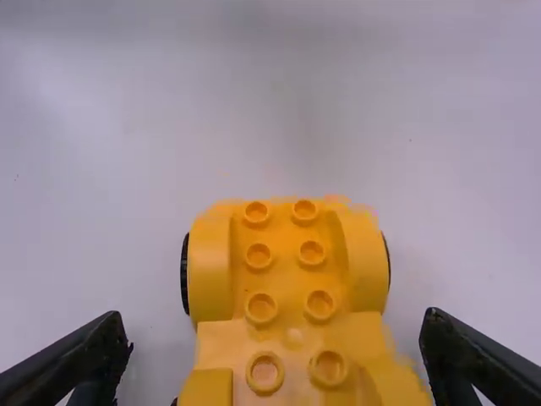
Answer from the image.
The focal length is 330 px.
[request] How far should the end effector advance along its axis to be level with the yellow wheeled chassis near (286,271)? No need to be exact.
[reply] 11 mm
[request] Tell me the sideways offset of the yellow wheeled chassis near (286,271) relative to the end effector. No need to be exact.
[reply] 4 mm to the right
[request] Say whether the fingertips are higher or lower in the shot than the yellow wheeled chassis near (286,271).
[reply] Lower
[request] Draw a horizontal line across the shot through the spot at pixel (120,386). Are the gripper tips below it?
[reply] No
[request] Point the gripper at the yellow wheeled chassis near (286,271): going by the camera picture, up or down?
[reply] Up
